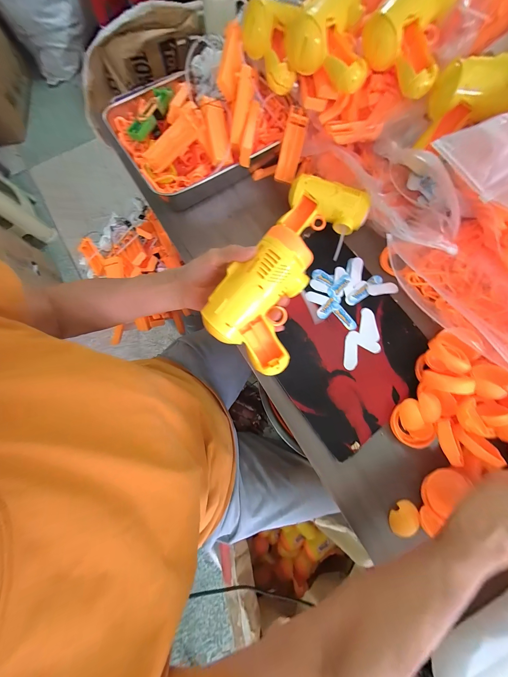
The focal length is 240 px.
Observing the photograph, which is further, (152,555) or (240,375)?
(240,375)

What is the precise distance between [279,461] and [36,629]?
1.376ft

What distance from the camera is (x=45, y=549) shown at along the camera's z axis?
13.6 centimetres

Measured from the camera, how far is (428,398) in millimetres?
323

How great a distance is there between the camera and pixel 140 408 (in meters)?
0.247

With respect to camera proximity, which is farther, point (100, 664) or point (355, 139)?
point (355, 139)

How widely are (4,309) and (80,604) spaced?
230 millimetres

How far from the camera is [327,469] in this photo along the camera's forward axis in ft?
1.090

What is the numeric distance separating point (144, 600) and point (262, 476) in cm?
32.8

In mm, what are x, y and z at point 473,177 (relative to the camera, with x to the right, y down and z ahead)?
(276, -202, 284)

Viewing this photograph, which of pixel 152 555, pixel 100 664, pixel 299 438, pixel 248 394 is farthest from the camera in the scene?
pixel 248 394

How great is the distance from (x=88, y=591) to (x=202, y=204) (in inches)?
19.58

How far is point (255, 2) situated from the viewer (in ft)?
1.098

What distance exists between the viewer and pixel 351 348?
367mm

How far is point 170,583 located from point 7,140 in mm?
2385

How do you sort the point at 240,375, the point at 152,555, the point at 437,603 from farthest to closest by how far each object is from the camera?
the point at 240,375 → the point at 437,603 → the point at 152,555

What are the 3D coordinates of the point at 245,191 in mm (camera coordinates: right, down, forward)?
(-16, -282, 449)

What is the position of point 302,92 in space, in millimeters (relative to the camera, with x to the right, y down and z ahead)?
(80, -403, 376)

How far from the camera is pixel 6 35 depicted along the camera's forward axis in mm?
1396

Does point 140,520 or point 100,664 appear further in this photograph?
point 140,520

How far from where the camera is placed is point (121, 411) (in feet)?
0.731

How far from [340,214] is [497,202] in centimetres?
19.1

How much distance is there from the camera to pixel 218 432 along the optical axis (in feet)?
1.275
